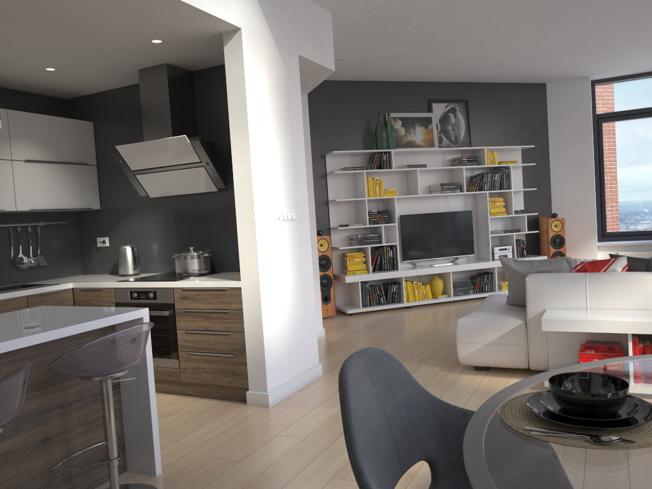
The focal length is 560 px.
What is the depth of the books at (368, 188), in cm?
729.6
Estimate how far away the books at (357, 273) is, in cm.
728.7
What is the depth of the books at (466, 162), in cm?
778.2
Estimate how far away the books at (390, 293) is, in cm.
735.1
